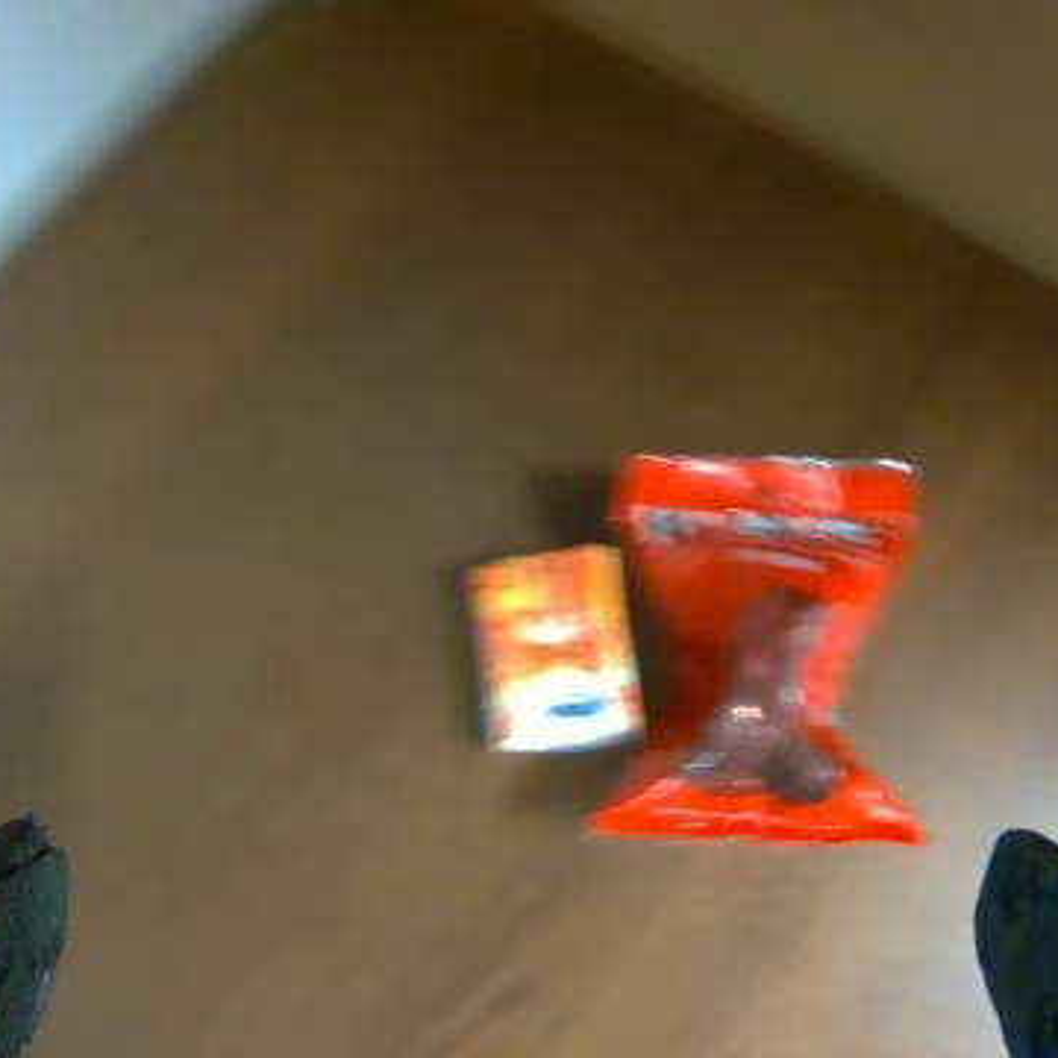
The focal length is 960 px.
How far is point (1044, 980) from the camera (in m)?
0.084
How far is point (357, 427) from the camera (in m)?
0.434
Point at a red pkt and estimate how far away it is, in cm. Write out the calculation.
Location: (765, 539)
Edges: (756, 838), (764, 459)
Size in pixels = √((764 - 756)² + (838 - 459)²) = 379 px
Real size ≈ 13.5 cm
Depth = focal length · real size / size in pixels = 960 · 13.5 / 379 = 34.2 cm
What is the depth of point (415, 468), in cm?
42.5
